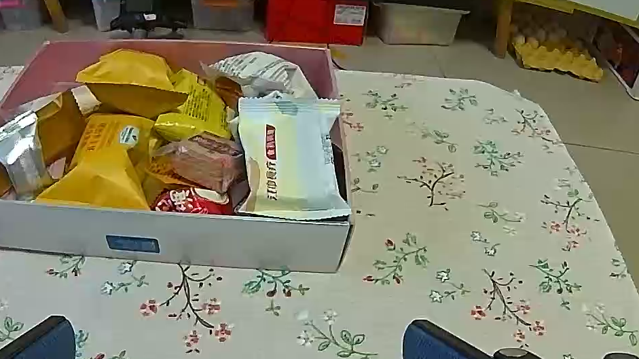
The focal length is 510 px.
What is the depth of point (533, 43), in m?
1.122
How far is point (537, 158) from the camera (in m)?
0.390
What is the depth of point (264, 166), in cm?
29.0
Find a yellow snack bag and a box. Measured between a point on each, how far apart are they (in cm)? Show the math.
Yellow snack bag: pixel (131, 82), depth ~ 32.1 cm
Box: pixel (229, 241), depth ~ 28.8 cm
Gap in the image plane ~ 12.1 cm
Depth gap = 32.1 - 28.8 = 3.3 cm
Straight-line distance = sqrt(gap in the image plane**2 + depth gap**2) = sqrt(12.1**2 + 3.3**2) = 12.5 cm
